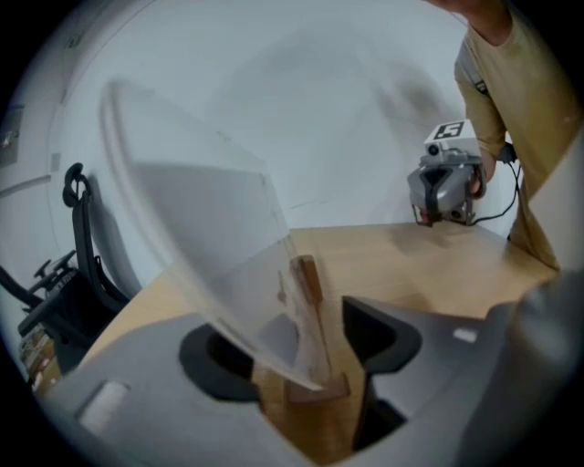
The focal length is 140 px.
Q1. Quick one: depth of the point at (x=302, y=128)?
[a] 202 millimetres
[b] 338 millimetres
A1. [b] 338 millimetres

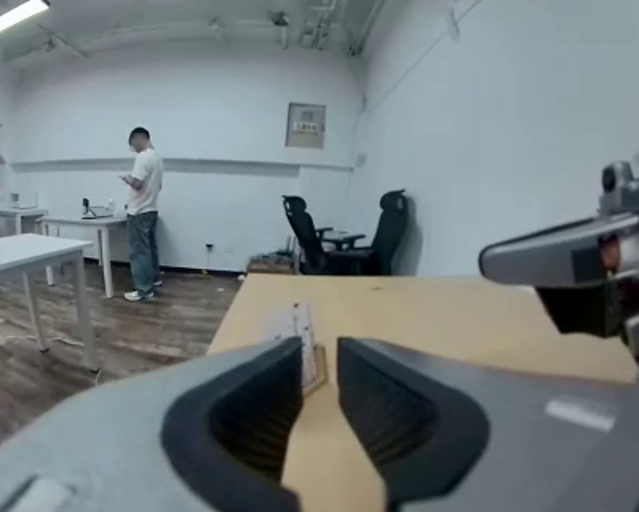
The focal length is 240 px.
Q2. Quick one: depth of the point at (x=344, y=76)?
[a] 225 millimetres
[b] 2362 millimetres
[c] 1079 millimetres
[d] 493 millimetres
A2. [b] 2362 millimetres

